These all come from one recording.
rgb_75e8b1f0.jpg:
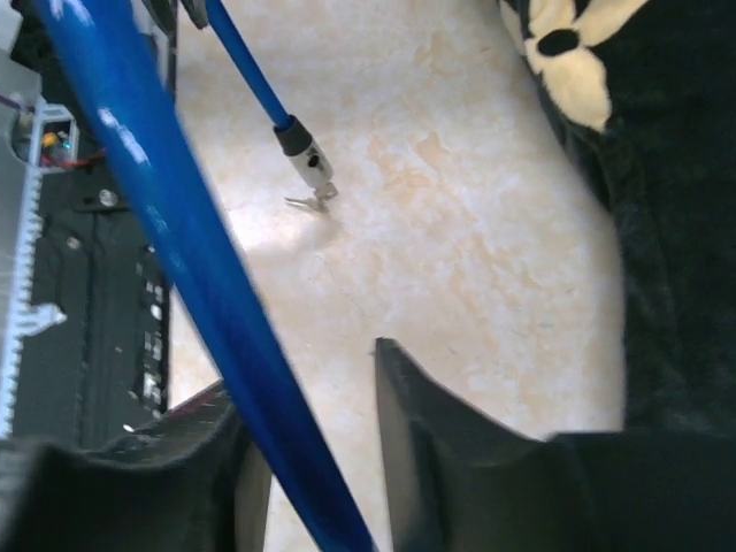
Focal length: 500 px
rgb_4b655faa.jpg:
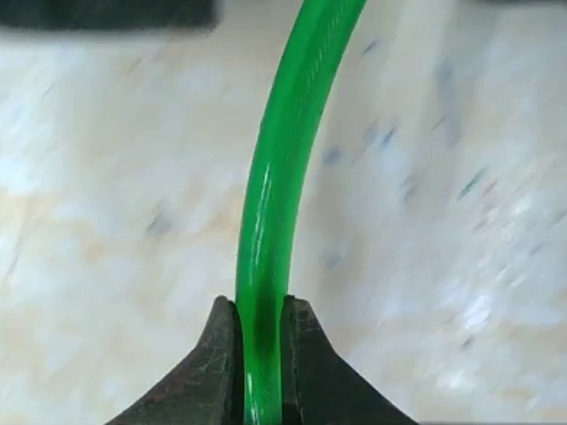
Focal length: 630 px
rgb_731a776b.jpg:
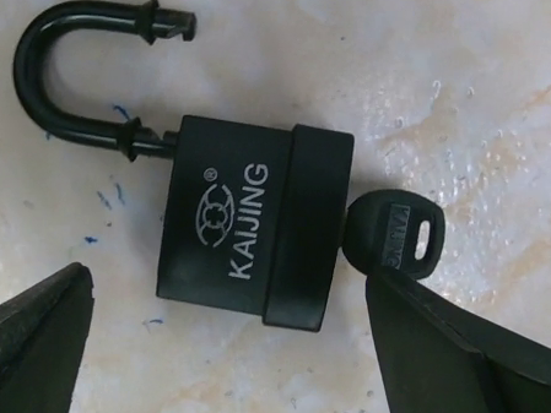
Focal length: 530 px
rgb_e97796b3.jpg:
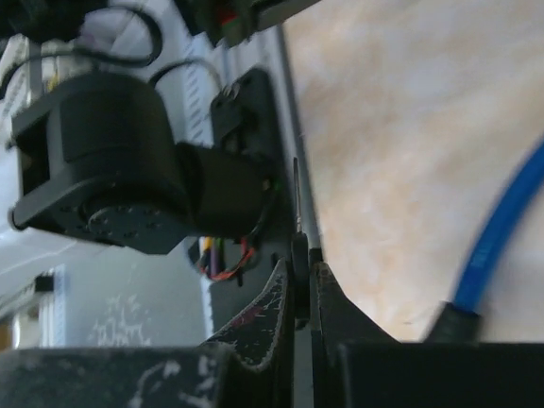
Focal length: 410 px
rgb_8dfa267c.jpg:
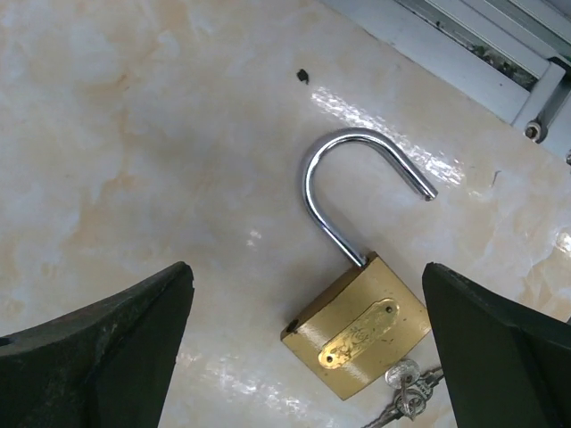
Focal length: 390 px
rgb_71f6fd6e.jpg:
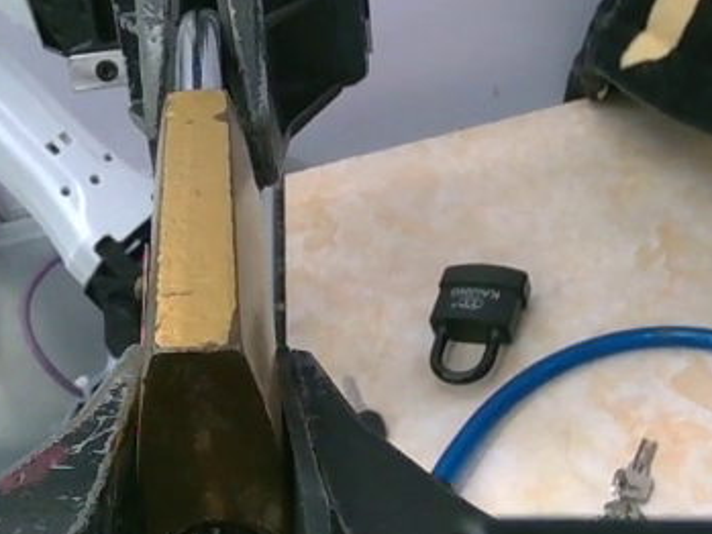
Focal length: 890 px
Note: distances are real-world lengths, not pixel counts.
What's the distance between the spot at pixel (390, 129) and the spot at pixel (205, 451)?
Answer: The segment joining the spot at pixel (390, 129) and the spot at pixel (205, 451) has a length of 74.7 centimeters.
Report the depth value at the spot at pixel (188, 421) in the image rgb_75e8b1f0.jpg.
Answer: The photo places the spot at pixel (188, 421) in the image rgb_75e8b1f0.jpg at a depth of 8.3 centimeters.
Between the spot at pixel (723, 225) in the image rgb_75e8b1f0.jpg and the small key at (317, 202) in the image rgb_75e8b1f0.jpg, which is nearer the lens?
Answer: Looking at the small key at (317, 202) in the image rgb_75e8b1f0.jpg and the spot at pixel (723, 225) in the image rgb_75e8b1f0.jpg, the camera sits closer to the spot at pixel (723, 225) in the image rgb_75e8b1f0.jpg.
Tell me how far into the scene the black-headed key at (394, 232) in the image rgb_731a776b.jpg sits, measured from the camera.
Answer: Relative to the camera, the black-headed key at (394, 232) in the image rgb_731a776b.jpg sits at a depth of 15.2 centimeters.
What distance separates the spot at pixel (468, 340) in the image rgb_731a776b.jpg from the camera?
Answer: The spot at pixel (468, 340) in the image rgb_731a776b.jpg lies at roughly 9.2 centimeters from the camera.
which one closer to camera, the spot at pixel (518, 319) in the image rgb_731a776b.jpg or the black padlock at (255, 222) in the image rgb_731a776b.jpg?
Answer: Of the spot at pixel (518, 319) in the image rgb_731a776b.jpg and the black padlock at (255, 222) in the image rgb_731a776b.jpg, nearest the camera position is the black padlock at (255, 222) in the image rgb_731a776b.jpg.
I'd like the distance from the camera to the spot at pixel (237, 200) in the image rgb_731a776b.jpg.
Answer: The distance between the lens and the spot at pixel (237, 200) in the image rgb_731a776b.jpg is 14.2 centimeters.
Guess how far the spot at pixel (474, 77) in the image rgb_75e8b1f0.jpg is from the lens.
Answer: The photo places the spot at pixel (474, 77) in the image rgb_75e8b1f0.jpg at a depth of 50.1 centimeters.
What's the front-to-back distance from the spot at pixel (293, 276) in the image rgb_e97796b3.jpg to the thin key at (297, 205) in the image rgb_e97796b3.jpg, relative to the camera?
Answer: The thin key at (297, 205) in the image rgb_e97796b3.jpg is farther from the camera than the spot at pixel (293, 276) in the image rgb_e97796b3.jpg by 15.0 centimeters.
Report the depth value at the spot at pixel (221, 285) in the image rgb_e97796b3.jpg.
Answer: The depth at the spot at pixel (221, 285) in the image rgb_e97796b3.jpg is 32.9 centimeters.
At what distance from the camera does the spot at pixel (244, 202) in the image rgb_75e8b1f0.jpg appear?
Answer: The depth of the spot at pixel (244, 202) in the image rgb_75e8b1f0.jpg is 44.8 centimeters.
